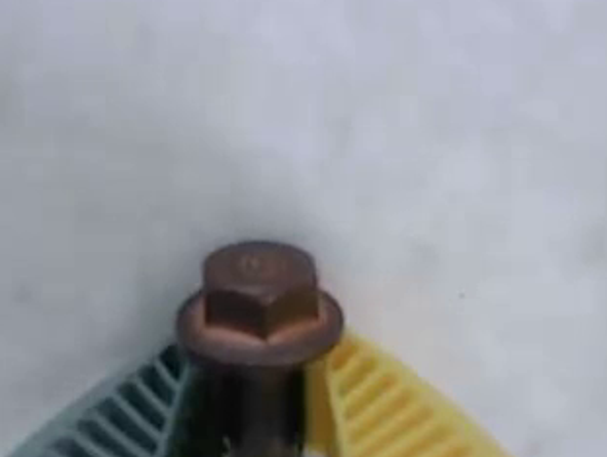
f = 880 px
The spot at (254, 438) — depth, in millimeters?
roughly 115 millimeters
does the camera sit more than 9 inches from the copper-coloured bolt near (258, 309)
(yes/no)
no
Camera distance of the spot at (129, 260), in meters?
roughly 0.127 meters
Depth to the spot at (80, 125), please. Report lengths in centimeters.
roughly 12.1 centimeters
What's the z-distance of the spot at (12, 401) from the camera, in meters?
roughly 0.133 meters
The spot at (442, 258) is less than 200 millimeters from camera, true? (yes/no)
yes
